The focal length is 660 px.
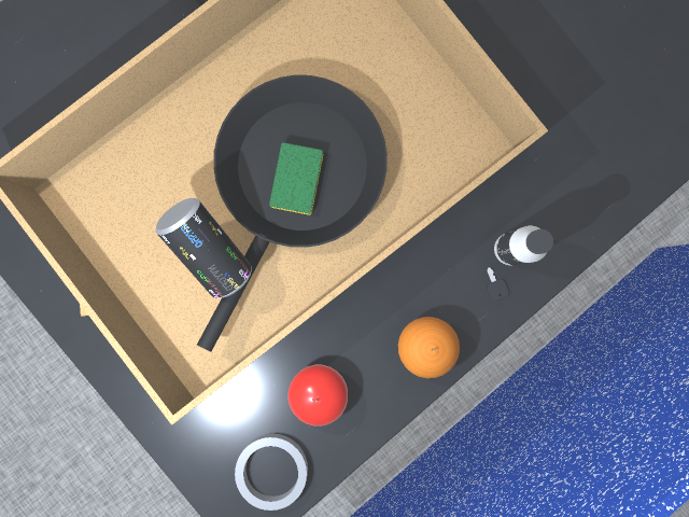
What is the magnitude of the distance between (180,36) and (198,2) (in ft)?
0.404

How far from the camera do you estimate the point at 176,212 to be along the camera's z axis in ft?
2.667

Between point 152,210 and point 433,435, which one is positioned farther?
point 433,435

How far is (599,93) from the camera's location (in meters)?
0.956

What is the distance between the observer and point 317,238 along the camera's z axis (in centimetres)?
91.4

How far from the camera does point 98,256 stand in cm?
94.6

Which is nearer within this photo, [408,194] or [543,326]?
[408,194]

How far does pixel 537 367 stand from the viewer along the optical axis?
1606 mm

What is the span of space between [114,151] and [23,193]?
0.137m

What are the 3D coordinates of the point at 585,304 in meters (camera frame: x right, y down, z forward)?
(0.629, 0.120, 1.719)

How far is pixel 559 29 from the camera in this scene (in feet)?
3.153

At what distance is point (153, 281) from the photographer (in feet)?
3.098

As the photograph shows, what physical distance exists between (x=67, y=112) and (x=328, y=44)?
37.4 centimetres

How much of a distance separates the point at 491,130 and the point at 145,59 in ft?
1.592

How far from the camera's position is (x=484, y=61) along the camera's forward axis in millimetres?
838

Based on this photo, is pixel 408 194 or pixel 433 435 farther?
pixel 433 435

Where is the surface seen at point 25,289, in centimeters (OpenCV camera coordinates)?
(-46.0, 4.4, 94.8)
